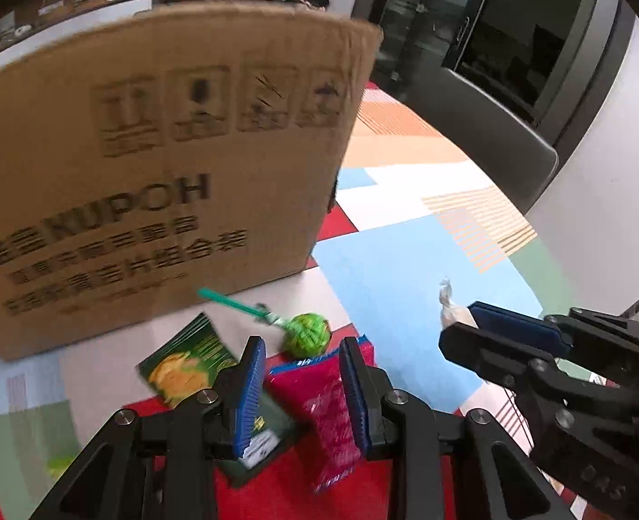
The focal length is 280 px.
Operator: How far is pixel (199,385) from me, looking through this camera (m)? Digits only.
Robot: 0.123
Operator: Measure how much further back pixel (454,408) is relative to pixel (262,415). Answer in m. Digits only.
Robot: 0.034
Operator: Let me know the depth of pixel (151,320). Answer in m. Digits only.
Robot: 0.145
